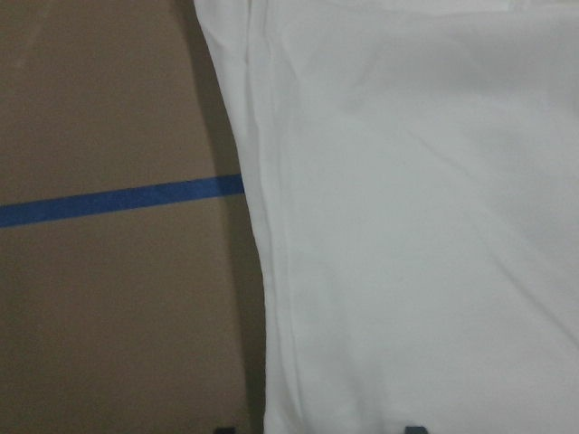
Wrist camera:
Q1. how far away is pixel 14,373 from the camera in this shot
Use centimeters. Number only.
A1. 15.3

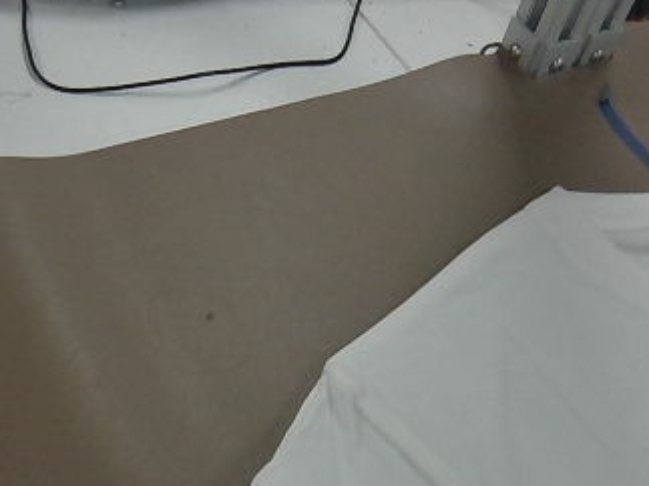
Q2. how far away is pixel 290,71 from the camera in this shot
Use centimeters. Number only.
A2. 71.6

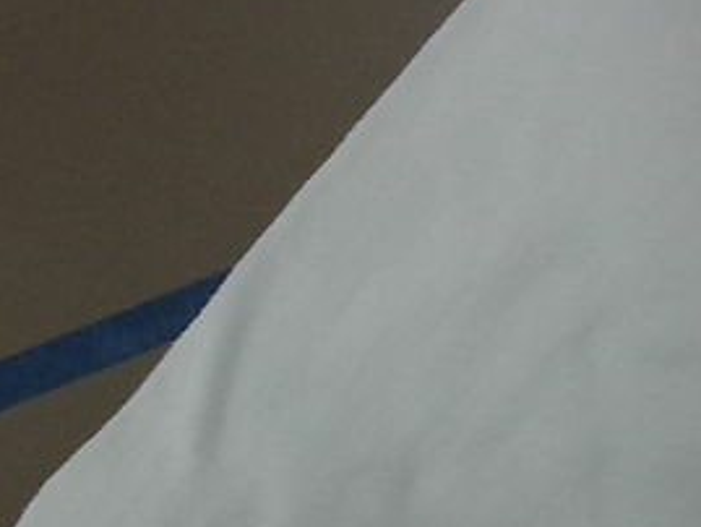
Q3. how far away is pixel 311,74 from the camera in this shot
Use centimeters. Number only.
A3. 25.0

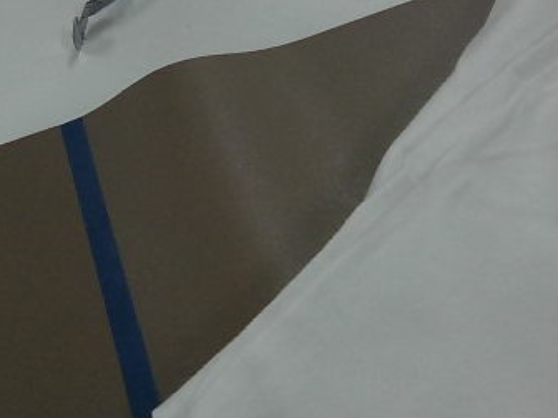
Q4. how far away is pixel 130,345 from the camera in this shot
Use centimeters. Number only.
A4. 26.2

